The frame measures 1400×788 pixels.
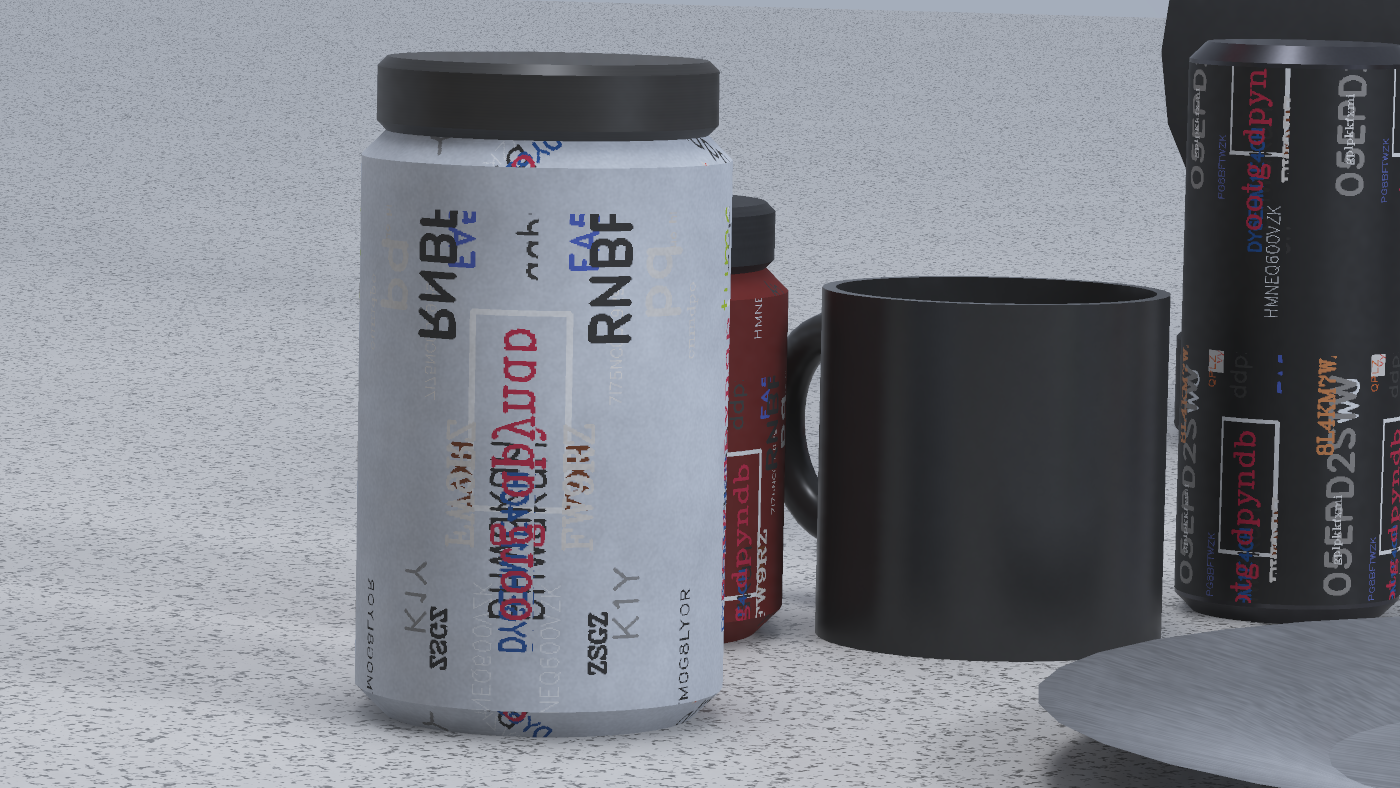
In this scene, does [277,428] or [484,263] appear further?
[277,428]

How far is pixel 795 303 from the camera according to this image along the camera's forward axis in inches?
82.93

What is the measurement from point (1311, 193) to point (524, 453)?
255 millimetres

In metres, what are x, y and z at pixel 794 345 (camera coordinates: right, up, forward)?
(0.022, 0.011, 1.262)

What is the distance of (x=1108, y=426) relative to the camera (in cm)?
118.8

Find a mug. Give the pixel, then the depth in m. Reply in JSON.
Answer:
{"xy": [983, 464], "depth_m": 1.181}

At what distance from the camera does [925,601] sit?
1.187m

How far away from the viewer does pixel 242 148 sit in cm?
308.3

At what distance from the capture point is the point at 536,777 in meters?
1.027

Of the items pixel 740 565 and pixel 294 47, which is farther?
pixel 294 47

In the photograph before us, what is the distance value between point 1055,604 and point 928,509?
35 mm

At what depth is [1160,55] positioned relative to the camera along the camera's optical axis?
188.08 inches

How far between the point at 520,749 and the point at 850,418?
168mm

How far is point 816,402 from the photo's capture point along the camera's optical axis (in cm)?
173.2

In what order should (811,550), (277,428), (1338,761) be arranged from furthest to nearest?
(277,428)
(811,550)
(1338,761)

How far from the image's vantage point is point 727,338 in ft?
3.583

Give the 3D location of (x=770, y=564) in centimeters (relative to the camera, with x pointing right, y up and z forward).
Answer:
(1.6, -3.8, 120.8)

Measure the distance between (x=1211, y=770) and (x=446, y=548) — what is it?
0.597ft
